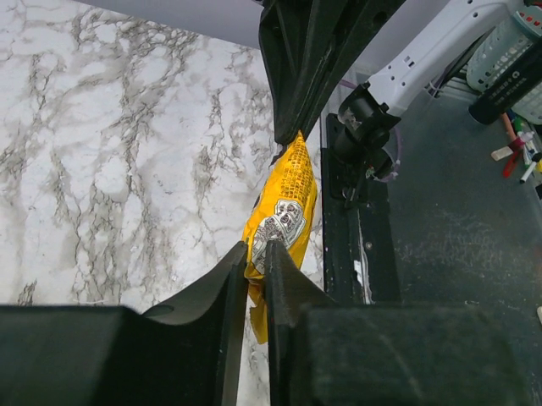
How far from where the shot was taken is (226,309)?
85mm

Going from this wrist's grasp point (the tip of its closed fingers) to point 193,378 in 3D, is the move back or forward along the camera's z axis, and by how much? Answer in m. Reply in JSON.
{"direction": "back", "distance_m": 0.091}

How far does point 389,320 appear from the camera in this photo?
0.107 ft

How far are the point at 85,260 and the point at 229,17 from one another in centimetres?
56.6

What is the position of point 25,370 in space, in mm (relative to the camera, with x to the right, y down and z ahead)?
(-22, 15, 30)

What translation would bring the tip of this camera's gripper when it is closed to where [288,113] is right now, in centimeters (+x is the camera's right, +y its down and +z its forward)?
(1.5, -7.1, 3.7)

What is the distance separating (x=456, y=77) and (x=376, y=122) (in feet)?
1.749

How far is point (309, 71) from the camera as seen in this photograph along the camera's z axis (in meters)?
0.174

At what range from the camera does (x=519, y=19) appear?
0.699 metres

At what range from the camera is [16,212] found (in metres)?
0.432

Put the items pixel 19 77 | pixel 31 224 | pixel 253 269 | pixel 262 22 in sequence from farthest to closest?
1. pixel 19 77
2. pixel 31 224
3. pixel 262 22
4. pixel 253 269

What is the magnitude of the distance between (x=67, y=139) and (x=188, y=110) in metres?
0.198

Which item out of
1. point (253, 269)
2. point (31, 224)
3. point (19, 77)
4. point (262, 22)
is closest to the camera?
point (253, 269)

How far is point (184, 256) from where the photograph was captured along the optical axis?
0.462 m

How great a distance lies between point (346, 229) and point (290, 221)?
16.46 inches

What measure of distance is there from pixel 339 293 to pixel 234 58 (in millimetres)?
511

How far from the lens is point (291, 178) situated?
16.5 cm

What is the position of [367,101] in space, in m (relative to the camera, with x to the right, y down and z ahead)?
(0.141, -0.161, 0.500)

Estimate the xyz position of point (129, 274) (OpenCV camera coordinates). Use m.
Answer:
(-0.189, 0.088, 0.431)

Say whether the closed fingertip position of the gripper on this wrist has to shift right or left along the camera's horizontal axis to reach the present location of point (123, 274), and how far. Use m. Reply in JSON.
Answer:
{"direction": "left", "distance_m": 0.189}

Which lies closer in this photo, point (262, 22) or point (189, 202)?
point (262, 22)

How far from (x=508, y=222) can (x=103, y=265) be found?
73.0cm

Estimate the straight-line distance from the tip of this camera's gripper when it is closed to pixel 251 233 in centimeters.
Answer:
0.8

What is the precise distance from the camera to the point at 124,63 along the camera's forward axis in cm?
60.4

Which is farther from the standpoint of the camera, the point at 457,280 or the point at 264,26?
the point at 457,280

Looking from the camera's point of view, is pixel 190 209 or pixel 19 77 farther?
pixel 19 77

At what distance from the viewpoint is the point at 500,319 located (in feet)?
1.778
